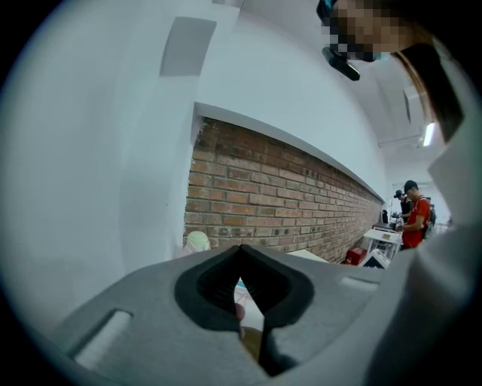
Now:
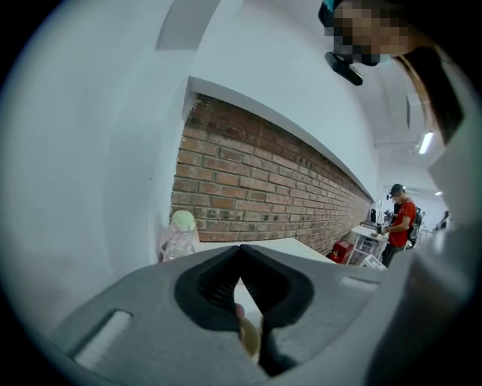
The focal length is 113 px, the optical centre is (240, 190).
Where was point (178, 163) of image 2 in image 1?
[190, 185]
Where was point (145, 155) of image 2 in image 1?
[160, 183]
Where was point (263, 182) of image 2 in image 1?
[271, 198]
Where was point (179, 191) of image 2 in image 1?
[192, 211]
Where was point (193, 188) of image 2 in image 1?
[205, 208]
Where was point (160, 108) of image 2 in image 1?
[170, 137]
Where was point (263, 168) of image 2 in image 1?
[271, 184]
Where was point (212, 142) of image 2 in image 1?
[220, 163]
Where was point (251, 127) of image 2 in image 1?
[257, 145]
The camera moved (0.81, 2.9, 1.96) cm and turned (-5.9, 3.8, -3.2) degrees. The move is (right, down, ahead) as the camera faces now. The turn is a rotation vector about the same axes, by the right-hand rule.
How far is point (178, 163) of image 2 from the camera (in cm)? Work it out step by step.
In image 1: (190, 185)
Lens distortion: too large to triangulate
Depth ≈ 43.8 cm
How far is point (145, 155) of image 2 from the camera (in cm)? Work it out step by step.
In image 1: (160, 183)
Lens distortion: too large to triangulate
Depth ≈ 23.1 cm
